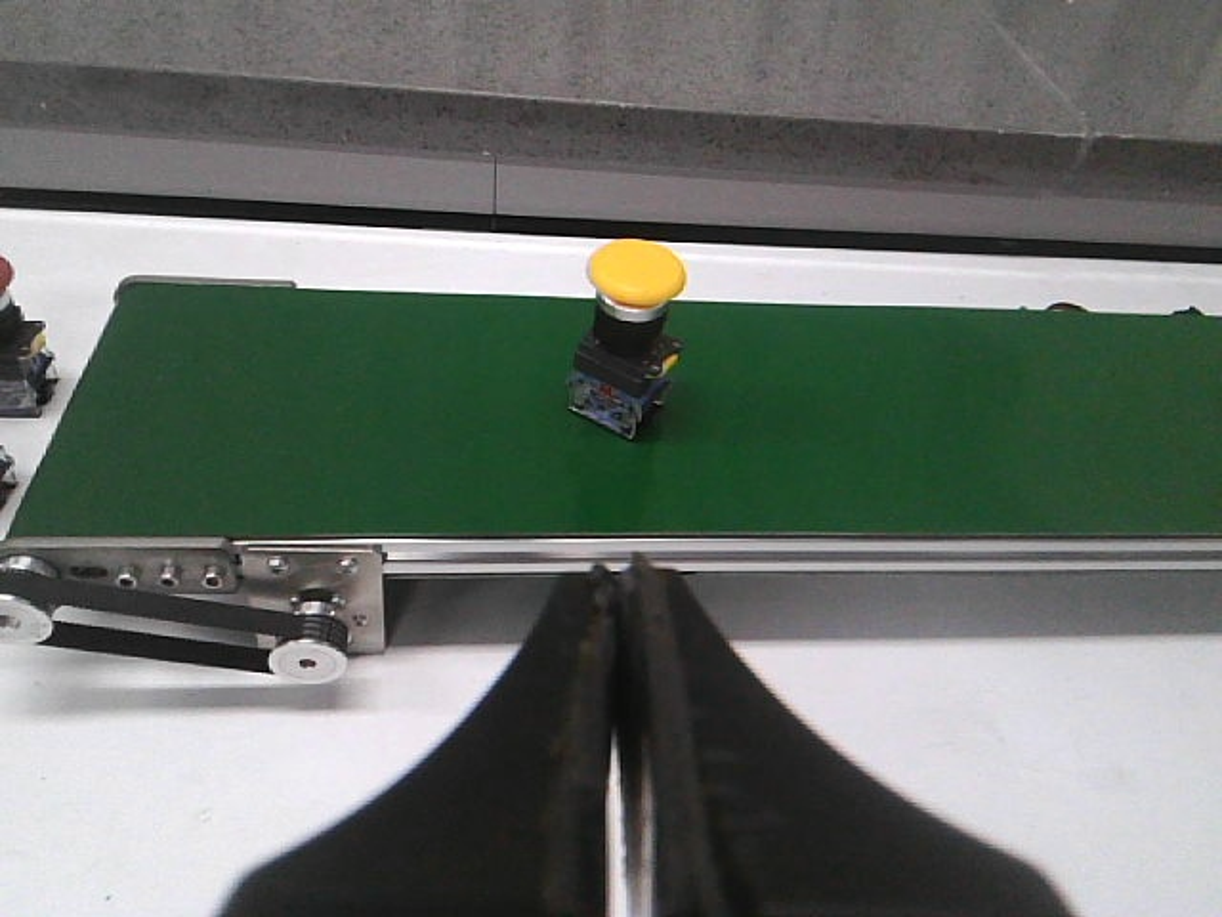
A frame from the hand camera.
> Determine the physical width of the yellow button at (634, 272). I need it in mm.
about 36 millimetres
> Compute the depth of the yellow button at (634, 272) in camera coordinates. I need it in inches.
about 13.7 inches
